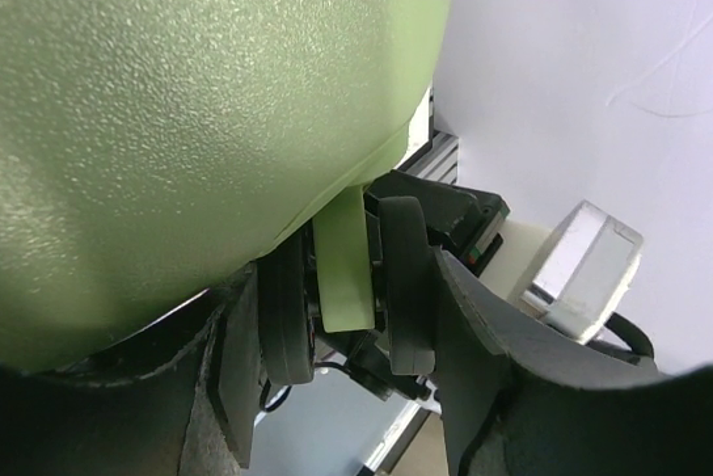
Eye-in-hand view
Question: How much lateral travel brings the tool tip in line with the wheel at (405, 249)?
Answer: Right: 0.6 in

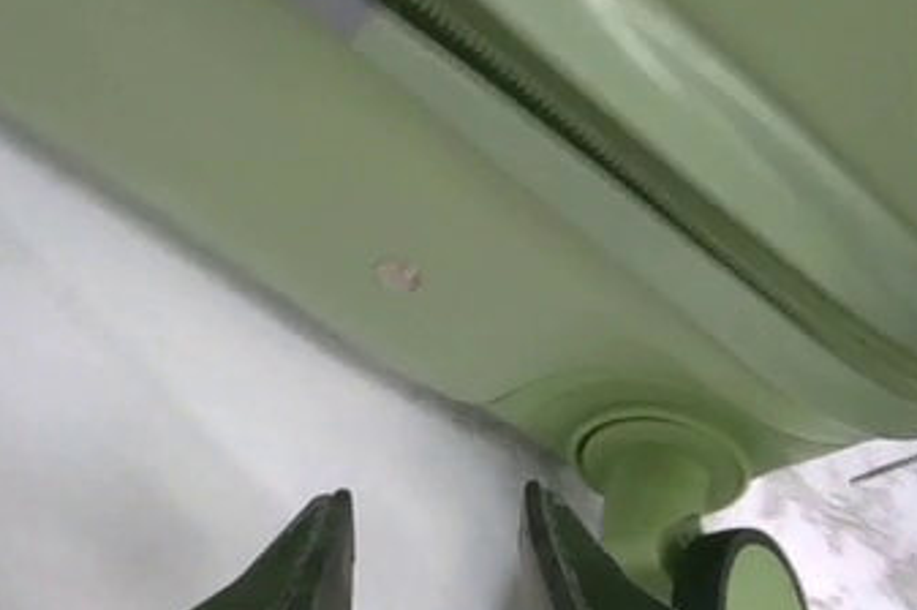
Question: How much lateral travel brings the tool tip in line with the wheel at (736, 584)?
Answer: Right: 2.6 in

